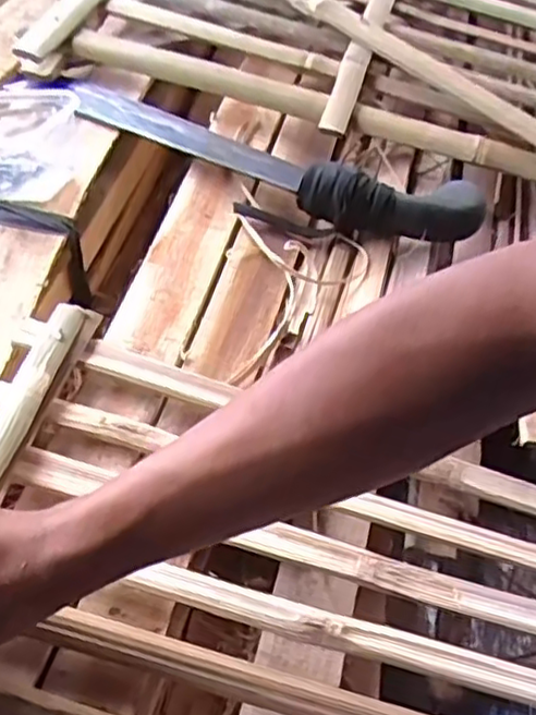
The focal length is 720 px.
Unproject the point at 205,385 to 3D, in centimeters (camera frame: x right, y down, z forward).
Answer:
(-3.9, 1.8, 45.3)

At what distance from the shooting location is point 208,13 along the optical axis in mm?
701

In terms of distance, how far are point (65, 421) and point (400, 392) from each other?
0.737 feet

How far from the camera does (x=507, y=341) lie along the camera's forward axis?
27.3 cm

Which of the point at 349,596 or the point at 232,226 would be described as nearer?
the point at 349,596

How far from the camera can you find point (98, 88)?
2.080 feet

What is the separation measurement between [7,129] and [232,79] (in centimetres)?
18.7

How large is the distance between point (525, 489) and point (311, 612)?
0.551 feet

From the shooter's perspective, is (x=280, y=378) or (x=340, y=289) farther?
(x=340, y=289)

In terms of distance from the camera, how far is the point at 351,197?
546 millimetres

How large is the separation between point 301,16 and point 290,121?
0.13 metres

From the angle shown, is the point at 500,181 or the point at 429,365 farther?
the point at 500,181

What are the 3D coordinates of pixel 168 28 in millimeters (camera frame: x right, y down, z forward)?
(-87, -287, 674)

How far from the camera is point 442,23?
735 mm

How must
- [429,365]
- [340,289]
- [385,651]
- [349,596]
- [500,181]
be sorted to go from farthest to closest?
[500,181] > [340,289] > [349,596] > [385,651] > [429,365]

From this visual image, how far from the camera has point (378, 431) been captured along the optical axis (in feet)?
0.95

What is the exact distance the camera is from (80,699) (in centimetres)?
34.4

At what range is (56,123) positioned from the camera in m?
0.54

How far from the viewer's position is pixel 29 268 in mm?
501

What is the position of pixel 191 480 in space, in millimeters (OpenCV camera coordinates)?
(-31, 50, 291)

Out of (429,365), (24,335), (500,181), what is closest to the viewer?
(429,365)

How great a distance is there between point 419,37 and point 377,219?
262 millimetres

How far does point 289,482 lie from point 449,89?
475 millimetres
